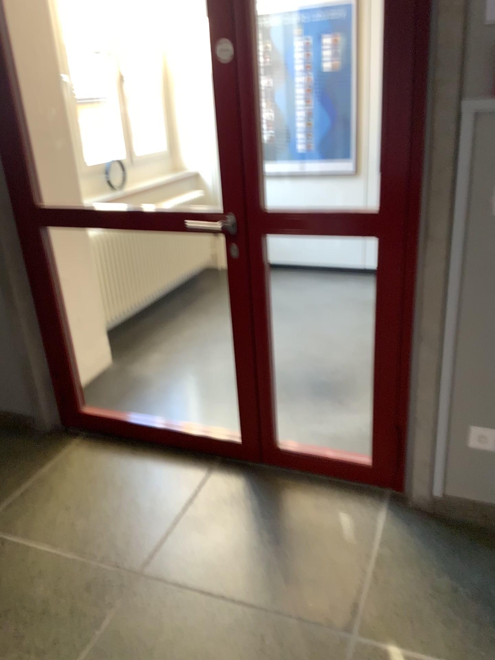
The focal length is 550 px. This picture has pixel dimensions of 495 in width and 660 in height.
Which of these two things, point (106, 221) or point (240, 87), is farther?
point (106, 221)

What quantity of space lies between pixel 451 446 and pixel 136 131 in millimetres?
3503

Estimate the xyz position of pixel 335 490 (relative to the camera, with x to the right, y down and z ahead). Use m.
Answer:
(0.35, 0.65, 2.20)

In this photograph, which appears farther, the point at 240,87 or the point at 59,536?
the point at 59,536

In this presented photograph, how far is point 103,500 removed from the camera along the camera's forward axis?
222 cm

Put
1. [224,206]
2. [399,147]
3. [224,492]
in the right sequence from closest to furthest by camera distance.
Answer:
1. [399,147]
2. [224,206]
3. [224,492]

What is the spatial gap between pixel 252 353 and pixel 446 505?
0.91m

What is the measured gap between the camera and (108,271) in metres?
3.57

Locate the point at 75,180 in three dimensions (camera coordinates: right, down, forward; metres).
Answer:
(-0.96, -0.82, 3.04)

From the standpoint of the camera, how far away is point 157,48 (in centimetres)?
448

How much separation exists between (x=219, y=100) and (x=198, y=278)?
2942 millimetres

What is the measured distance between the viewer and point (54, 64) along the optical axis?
2742 mm

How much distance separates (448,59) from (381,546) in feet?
5.07

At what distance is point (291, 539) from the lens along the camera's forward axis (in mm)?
1967

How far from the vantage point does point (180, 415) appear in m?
2.76

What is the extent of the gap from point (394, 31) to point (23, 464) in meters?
2.25

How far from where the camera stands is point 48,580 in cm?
187

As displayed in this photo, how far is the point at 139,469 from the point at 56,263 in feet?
3.87

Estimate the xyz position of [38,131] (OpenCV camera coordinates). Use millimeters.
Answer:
(-1002, -939, 2629)

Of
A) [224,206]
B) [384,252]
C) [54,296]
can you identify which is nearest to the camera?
[384,252]

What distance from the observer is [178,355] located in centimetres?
341

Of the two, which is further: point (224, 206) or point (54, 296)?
point (54, 296)

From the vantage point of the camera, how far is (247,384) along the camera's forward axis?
225cm
